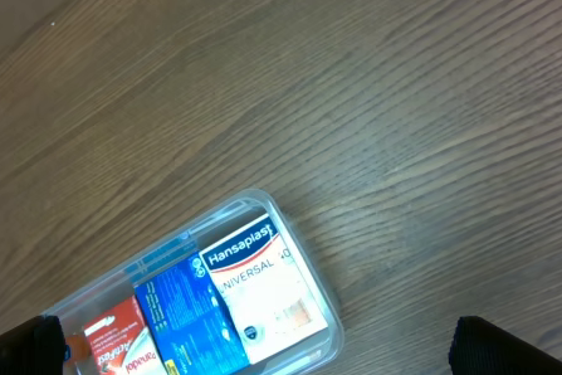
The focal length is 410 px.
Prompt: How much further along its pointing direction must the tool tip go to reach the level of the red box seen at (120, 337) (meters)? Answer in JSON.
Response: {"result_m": 0.229}

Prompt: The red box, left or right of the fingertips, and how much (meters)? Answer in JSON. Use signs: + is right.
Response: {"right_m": -0.130}

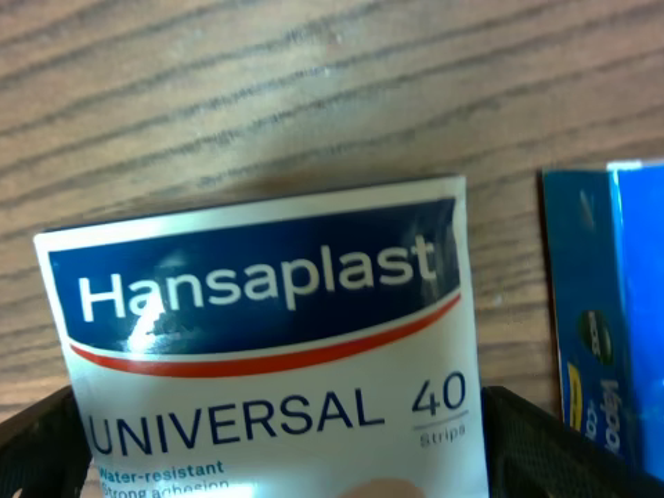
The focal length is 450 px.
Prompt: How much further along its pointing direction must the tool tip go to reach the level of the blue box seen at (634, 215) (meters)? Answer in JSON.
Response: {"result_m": 0.006}

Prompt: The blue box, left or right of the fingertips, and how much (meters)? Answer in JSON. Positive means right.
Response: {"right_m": 0.066}

